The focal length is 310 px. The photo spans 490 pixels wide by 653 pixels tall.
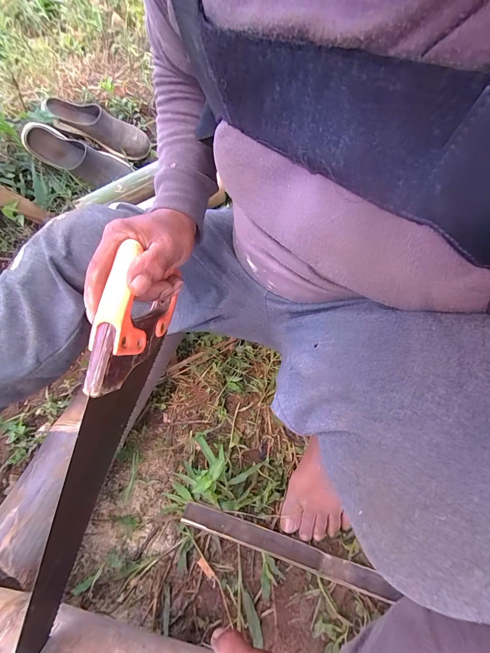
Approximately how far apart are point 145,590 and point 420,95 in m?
0.593

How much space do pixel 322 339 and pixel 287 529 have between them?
33.8cm

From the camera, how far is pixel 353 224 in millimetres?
186

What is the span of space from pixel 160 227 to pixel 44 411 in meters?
0.473

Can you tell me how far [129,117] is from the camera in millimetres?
993

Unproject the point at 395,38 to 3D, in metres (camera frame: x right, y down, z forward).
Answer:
(0.059, -0.112, 0.122)

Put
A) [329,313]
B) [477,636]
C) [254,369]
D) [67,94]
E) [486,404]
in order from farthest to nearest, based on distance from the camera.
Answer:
[67,94] > [254,369] > [329,313] > [477,636] > [486,404]

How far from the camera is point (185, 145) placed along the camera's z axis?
34.2 cm

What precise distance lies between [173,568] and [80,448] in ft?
0.996

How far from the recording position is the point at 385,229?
172mm

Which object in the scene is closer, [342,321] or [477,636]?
[477,636]

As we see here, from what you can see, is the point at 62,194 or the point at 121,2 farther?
the point at 121,2

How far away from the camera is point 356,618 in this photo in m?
0.405

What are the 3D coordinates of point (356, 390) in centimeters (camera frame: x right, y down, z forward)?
(6.1, 3.5, 17.3)

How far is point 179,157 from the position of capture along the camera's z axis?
339 mm

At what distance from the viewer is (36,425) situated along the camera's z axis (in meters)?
0.571

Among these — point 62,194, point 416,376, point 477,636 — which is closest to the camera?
point 416,376

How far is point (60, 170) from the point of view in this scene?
32.94 inches

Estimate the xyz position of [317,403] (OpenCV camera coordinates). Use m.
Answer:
(0.048, 0.052, 0.210)

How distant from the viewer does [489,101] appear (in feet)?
0.371

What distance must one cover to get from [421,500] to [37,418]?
0.650 meters

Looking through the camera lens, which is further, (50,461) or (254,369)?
(254,369)

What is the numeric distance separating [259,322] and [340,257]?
20.3 cm
